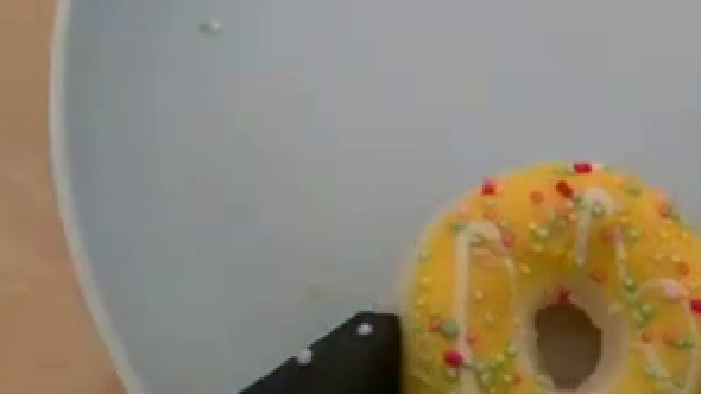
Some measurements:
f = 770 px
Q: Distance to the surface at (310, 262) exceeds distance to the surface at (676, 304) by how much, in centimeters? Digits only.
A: 2.9
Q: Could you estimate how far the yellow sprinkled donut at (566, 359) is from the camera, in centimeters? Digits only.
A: 9.8
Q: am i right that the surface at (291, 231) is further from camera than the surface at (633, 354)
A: Yes
